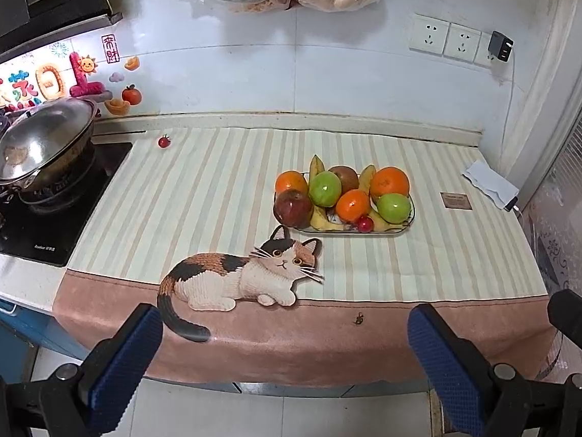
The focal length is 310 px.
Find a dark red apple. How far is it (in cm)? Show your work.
Pixel: (294, 206)
Edges: (274, 203), (311, 213)
Span in the image = √((311 - 274)² + (213 - 203)²) = 38 px
Real span ≈ 6.5 cm
Depth = focal length × real span / span in the image = 310 × 6.5 / 38 = 53.0 cm
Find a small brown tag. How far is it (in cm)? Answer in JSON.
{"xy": [457, 202], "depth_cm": 63.7}
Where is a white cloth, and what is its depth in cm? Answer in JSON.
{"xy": [480, 174], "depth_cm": 67.9}
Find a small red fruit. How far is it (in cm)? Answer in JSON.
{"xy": [364, 225], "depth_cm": 53.7}
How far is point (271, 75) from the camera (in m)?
0.70
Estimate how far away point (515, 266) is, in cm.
51.8
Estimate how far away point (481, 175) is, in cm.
67.8
